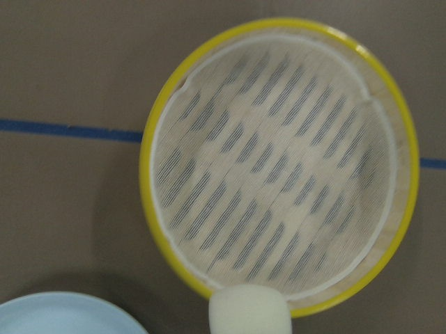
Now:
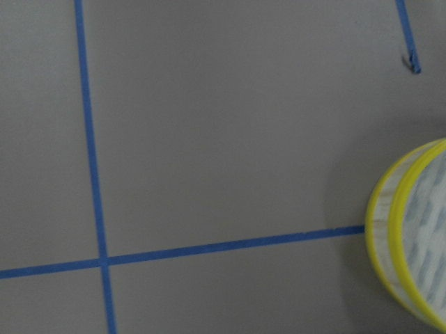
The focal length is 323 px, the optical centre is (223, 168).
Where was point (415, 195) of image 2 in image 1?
[208, 102]
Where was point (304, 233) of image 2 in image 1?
[69, 127]
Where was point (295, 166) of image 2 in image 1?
[78, 41]
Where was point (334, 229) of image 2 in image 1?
[109, 130]
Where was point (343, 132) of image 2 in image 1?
[152, 16]
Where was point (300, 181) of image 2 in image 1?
[81, 61]
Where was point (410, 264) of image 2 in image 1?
[179, 182]
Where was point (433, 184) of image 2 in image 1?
[233, 95]
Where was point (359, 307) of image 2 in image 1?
[116, 231]
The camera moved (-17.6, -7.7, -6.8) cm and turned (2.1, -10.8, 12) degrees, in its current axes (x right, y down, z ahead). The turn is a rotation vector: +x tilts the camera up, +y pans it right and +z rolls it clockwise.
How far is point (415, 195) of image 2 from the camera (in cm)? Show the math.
In image 1: (208, 102)
Lens distortion: small
Without the rotation = (208, 102) rotated by (-2.1, 10.8, -12) degrees = (256, 112)
Shift in x = 256 - 415 = -159 px
Pixels from centre = 256 - 223 = 33 px
Depth = (focal length * move right - pixels from centre * move ahead) / shift = (323 * (-17.6) - 33 * (-6.8)) / (-159) = (-5684.8 - (-224.4)) / (-159) = -5460.4 / (-159) = 34.3 cm
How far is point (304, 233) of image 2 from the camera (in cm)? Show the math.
In image 1: (69, 127)
Lens distortion: small
Without the rotation = (69, 127) rotated by (-2.1, 10.8, -12) degrees = (135, 166)
Shift in x = 135 - 304 = -169 px
Pixels from centre = 135 - 223 = -88 px
Depth = (focal length * move right - pixels from centre * move ahead) / shift = (323 * (-17.6) - (-88) * (-6.8)) / (-169) = (-5684.8 - 598.4) / (-169) = -6283.2 / (-169) = 37.2 cm
